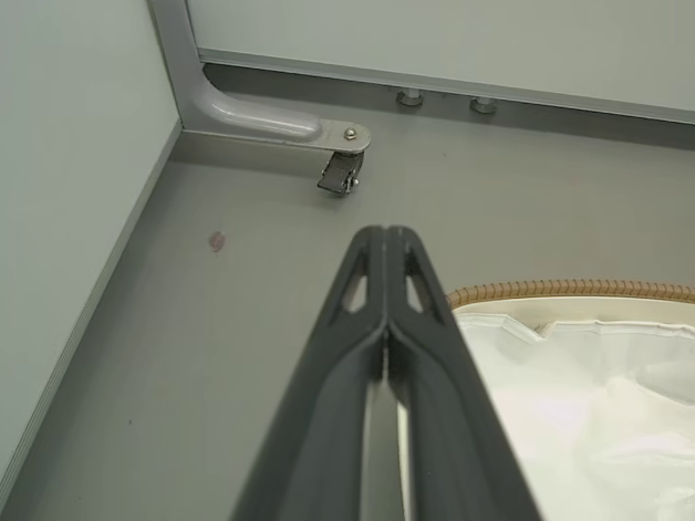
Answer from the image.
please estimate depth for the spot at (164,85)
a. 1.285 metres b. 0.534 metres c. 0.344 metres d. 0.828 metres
b
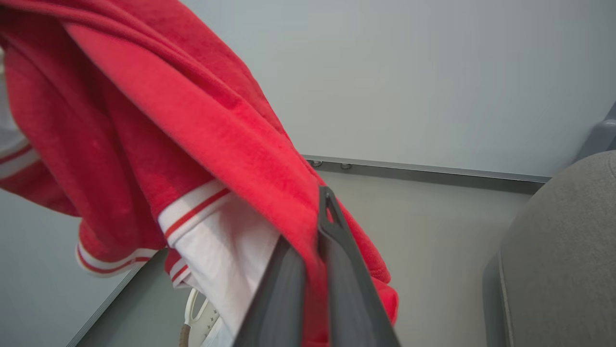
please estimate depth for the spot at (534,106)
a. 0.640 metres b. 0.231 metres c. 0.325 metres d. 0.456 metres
d
